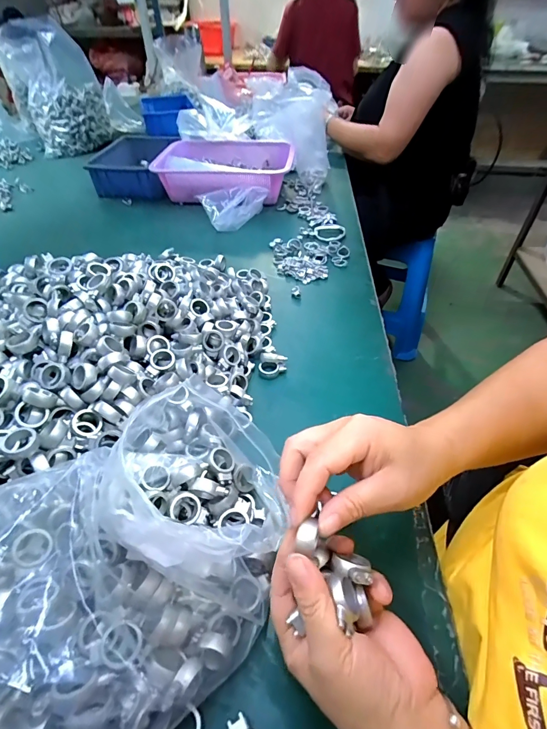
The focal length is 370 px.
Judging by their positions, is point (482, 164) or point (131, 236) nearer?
point (131, 236)

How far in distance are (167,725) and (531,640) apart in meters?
0.219

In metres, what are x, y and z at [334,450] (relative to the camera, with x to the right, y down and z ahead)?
(0.039, 0.056, 0.236)

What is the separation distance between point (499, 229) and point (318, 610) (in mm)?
2195

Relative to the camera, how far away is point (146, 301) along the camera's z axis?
41.6 centimetres

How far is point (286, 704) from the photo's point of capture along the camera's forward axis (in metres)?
0.245

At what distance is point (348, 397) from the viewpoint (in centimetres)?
43.9

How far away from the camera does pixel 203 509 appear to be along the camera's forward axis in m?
0.308

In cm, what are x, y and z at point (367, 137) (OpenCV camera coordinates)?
(24.1, -58.2, 93.9)

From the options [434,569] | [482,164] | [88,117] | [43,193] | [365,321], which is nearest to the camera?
[434,569]

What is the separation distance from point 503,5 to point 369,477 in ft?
4.919

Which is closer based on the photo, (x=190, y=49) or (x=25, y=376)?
(x=25, y=376)

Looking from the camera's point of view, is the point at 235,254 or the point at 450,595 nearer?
the point at 450,595

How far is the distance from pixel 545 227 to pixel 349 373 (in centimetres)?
189.8

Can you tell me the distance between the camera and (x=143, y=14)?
59.33 inches

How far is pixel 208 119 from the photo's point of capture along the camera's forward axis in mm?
926

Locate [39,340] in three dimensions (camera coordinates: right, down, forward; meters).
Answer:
(-0.239, -0.024, 0.374)

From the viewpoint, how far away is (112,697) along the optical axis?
22.6 centimetres

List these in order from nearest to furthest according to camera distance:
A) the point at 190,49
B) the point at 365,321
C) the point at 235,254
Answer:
the point at 365,321
the point at 235,254
the point at 190,49

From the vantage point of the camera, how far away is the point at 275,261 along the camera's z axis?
2.139ft

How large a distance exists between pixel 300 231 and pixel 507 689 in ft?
2.224

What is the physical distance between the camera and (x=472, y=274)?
5.546 ft

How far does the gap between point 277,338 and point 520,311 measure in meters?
1.494
